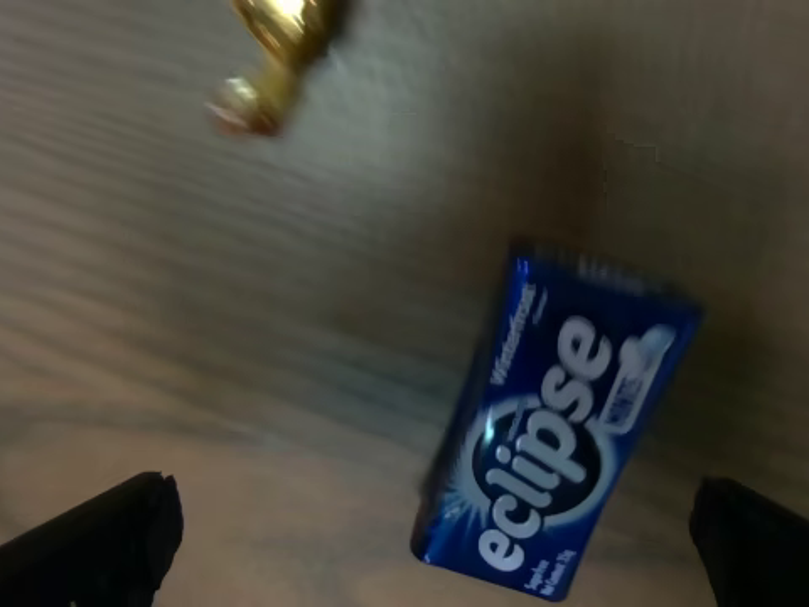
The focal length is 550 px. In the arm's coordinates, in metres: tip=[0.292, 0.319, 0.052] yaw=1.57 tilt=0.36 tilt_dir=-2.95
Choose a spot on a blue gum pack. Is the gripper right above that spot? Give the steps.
Blue gum pack: pixel (562, 429)
Going straight down, the gripper lands at: (479, 356)
Gap right in the image ~ 0.022 m
Gap up in the image ~ -0.008 m
Image right, in the arm's axes = (cos(yaw), sin(yaw)) = (cos(1.57), sin(1.57)) = (0.001, 1.000)
Image up, in the arm's axes = (-sin(yaw), cos(yaw)) = (-1.000, 0.001)
Move = gap right * image right + gap up * image up = 0.022 * (0.001, 1.000) + (-0.008) * (-1.000, 0.001) = (0.008, 0.022) m
Goal = tip + move = (0.292, 0.319) + (0.008, 0.022) = (0.300, 0.341) m
Distance to move = sqrt(0.008**2 + 0.022**2) = 0.023 m
Lined up (within 0.02 m)? 0.023 >= 0.02, so no
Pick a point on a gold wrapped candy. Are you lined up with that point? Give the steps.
Gold wrapped candy: pixel (280, 49)
Going straight down, the gripper lands at: (479, 356)
Gap right in the image ~ -0.048 m
Gap up in the image ~ 0.082 m
Image right, in the arm's axes = (cos(yaw), sin(yaw)) = (cos(1.57), sin(1.57)) = (0.001, 1.000)
Image up, in the arm's axes = (-sin(yaw), cos(yaw)) = (-1.000, 0.001)
Move = gap right * image right + gap up * image up = -0.048 * (0.001, 1.000) + 0.082 * (-1.000, 0.001) = (-0.082, -0.048) m
Goal = tip + move = (0.292, 0.319) + (-0.082, -0.048) = (0.210, 0.271) m
Distance to move = sqrt((-0.082)**2 + (-0.048)**2) = 0.095 m
Lined up (within 0.02 m)? 0.095 >= 0.02, so no
